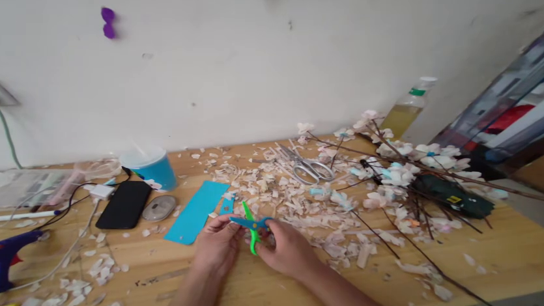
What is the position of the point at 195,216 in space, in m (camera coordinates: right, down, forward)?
(-0.174, 0.189, 0.435)

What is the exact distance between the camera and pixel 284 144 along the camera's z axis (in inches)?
27.32

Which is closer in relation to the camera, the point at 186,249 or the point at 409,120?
the point at 186,249

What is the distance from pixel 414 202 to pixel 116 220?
0.657 meters

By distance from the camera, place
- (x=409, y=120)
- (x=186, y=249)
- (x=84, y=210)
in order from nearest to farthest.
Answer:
(x=186, y=249) < (x=84, y=210) < (x=409, y=120)

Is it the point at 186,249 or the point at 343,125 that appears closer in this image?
the point at 186,249

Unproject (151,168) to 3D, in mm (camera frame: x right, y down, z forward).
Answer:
(-256, 42, 406)

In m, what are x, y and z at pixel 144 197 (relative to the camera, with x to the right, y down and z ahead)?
(-0.309, 0.140, 0.454)

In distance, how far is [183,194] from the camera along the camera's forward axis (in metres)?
0.491

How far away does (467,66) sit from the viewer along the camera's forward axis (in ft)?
2.351

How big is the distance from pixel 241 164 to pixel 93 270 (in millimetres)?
439

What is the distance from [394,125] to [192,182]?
2.056 ft

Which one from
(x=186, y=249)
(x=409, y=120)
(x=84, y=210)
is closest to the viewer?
(x=186, y=249)

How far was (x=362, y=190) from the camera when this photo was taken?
20.85 inches

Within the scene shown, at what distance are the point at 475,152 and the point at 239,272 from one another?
7.198 ft

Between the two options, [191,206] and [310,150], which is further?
[310,150]

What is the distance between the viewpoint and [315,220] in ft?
1.448

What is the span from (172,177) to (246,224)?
10.23 inches

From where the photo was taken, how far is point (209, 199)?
479mm

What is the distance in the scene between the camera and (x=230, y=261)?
33.1 cm

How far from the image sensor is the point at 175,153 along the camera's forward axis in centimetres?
63.2

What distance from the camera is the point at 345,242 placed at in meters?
0.406

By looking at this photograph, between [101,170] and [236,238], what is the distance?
0.462 m
